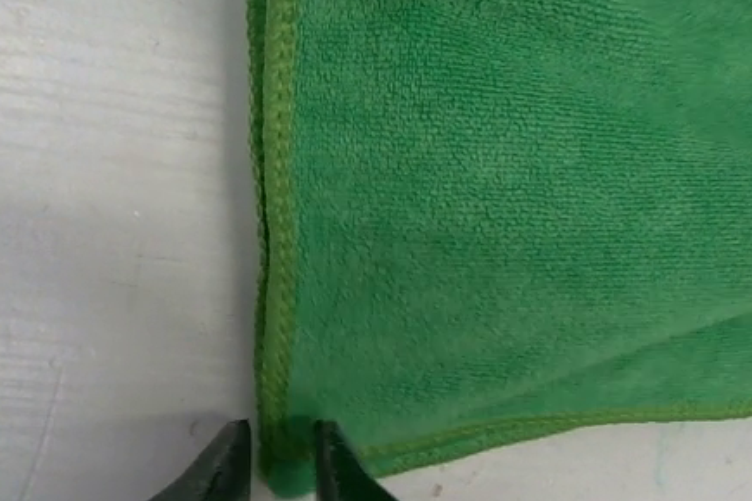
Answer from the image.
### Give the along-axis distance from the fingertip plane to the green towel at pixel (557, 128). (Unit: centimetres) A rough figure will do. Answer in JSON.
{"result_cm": 6}

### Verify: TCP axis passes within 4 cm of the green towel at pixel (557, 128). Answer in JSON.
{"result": false}

